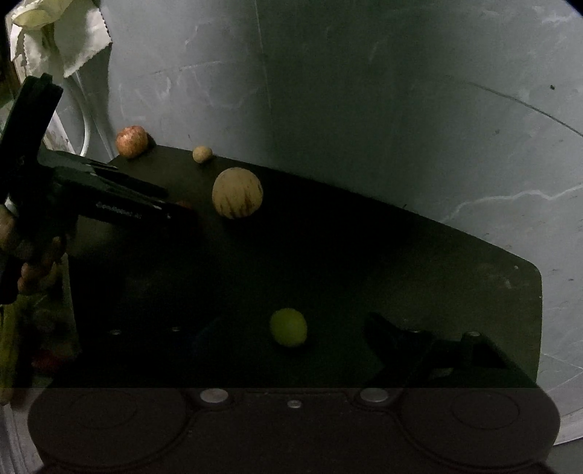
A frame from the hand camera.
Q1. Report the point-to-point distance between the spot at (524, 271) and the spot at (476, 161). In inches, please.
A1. Best guess: 4.9 inches.

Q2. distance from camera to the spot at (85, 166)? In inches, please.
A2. I'd estimate 6.7 inches.

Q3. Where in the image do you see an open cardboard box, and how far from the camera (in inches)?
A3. This photo doesn't show any open cardboard box.

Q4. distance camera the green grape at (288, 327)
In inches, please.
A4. I'd say 6.9 inches.

